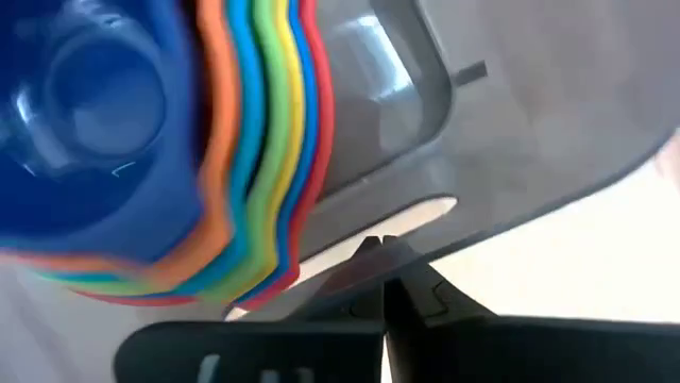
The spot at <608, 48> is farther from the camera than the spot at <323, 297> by 6.1 cm.
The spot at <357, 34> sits 12.7 cm from the camera.
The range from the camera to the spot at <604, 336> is 3.4 cm.
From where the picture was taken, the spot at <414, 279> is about 7.5 cm away.
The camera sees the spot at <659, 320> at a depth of 14.0 cm.
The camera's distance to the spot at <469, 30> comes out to 12.7 cm.
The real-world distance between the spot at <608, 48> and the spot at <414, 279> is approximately 12.2 cm.
